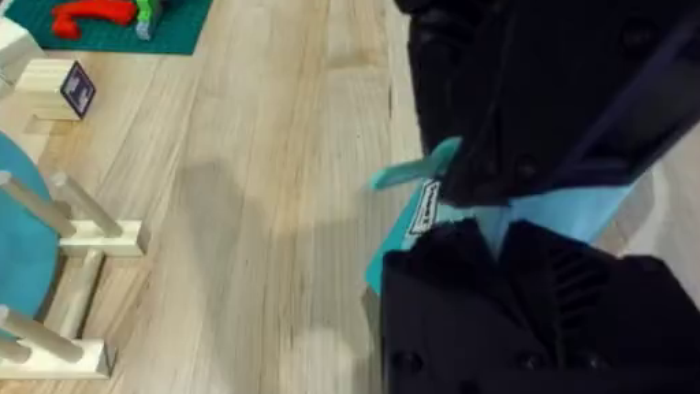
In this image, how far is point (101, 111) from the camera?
1.151 feet

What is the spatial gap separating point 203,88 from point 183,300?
15.8 centimetres

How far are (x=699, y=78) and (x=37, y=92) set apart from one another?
353mm

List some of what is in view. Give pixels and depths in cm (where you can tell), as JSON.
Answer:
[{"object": "wooden stand", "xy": [82, 292], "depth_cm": 27.1}, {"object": "bag", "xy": [514, 209]}]

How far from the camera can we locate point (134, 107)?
13.83 inches

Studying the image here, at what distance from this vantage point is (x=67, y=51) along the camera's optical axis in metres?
0.38

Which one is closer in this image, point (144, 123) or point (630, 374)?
point (630, 374)

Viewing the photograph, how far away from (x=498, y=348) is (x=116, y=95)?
0.34 m

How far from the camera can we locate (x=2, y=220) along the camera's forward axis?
24.8 centimetres

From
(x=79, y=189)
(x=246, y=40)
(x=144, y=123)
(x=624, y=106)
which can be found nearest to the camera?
(x=624, y=106)

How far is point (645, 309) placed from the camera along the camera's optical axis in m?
0.11

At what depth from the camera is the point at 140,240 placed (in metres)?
0.28

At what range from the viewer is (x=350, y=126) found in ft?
1.10

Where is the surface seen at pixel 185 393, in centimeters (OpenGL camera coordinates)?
(-8.1, -9.7, -25.0)

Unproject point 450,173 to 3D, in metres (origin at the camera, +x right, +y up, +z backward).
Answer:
(0.035, 0.008, -0.174)

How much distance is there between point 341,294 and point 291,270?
3.2 centimetres

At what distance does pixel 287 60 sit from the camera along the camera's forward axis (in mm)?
371

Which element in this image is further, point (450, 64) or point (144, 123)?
point (144, 123)
